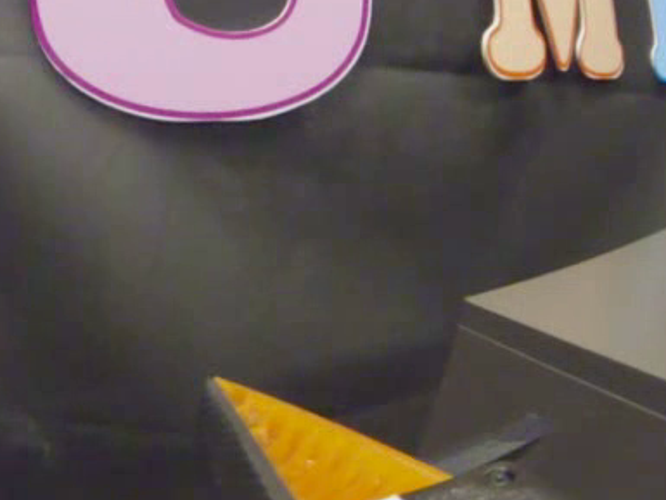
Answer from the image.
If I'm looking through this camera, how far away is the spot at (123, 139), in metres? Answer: The camera is 0.342 metres from the spot at (123, 139).
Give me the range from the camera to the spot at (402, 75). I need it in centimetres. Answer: Estimated at 42.5 centimetres.
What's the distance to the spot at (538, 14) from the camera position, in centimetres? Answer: That's 47.4 centimetres.
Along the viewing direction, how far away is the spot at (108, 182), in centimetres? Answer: It's about 34.5 centimetres away.
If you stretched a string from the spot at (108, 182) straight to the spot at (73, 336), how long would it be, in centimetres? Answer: Straight line: 12.9 centimetres.
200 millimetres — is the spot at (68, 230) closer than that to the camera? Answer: no
